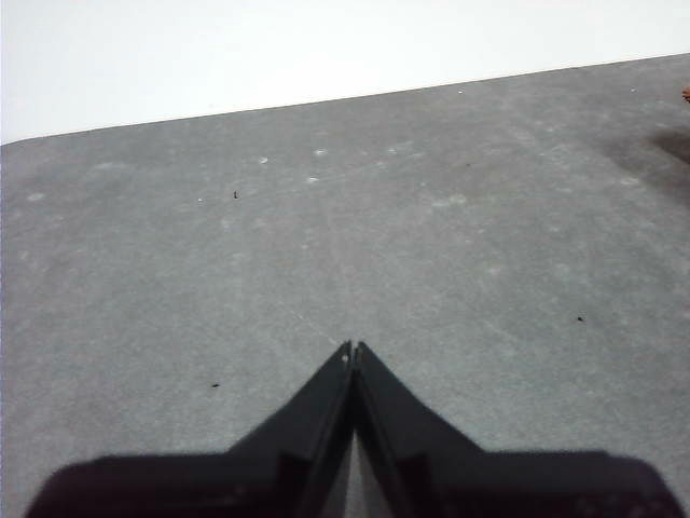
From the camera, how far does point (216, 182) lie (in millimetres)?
499

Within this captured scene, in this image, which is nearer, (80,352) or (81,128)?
(80,352)

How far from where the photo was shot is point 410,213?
41.4 centimetres

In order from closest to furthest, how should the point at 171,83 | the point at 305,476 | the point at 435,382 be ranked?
the point at 305,476 → the point at 435,382 → the point at 171,83

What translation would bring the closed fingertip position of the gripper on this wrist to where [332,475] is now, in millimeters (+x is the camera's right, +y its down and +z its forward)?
(-4, 15, -37)

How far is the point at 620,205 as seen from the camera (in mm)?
394

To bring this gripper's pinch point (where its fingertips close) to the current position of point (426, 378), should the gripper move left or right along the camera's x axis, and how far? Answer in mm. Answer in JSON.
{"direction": "right", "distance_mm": 40}

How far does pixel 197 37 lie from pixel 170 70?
2.25 inches

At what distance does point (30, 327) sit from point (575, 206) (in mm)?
412

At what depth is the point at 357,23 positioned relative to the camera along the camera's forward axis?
654 mm

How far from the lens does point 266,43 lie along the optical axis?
0.650 meters

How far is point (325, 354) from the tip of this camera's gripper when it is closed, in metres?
0.156

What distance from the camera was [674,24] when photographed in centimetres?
72.0

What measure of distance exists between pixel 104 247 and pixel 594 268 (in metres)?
0.376

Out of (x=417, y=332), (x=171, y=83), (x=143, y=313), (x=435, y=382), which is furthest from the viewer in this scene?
(x=171, y=83)

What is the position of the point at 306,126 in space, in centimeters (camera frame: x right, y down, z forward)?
(-5.9, -16.8, 61.9)

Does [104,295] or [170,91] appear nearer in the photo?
[104,295]

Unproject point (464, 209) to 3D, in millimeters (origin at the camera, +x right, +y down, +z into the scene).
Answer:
(93, -42, 410)

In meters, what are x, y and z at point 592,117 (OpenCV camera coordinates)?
(0.274, -0.163, 0.563)

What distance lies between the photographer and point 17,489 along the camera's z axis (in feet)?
0.755

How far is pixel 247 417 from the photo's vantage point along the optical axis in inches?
9.97

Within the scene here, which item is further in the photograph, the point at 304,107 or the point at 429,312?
the point at 304,107

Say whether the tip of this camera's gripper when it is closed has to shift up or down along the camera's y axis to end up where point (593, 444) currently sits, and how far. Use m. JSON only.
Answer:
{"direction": "down", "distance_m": 0.057}

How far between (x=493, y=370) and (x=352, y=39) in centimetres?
54.1

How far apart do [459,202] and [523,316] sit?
0.150 metres

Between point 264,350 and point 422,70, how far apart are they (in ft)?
1.775

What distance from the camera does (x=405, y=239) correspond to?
1.248 feet
